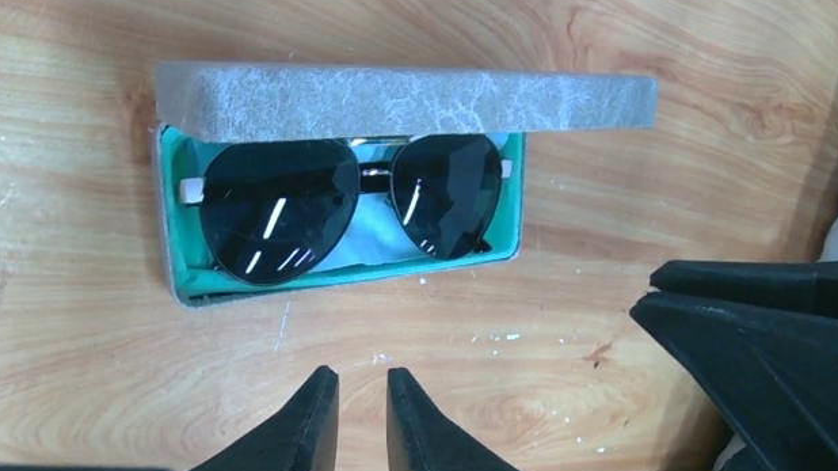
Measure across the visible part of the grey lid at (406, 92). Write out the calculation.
Physical span ≈ 1.6 cm
Edges: (405, 133), (407, 68)
Span in the image = √((407 - 405)² + (133 - 68)²) = 65 px
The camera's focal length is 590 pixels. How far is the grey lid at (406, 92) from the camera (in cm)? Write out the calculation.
Depth = focal length × physical span / span in the image = 590 × 1.6 / 65 = 14.5 cm
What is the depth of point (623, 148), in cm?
31.9
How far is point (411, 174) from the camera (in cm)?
23.6
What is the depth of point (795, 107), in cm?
38.8
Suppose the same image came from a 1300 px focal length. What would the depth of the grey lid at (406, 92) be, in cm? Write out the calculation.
Depth = focal length × physical span / span in the image = 1300 × 1.6 / 65 = 32.0 cm
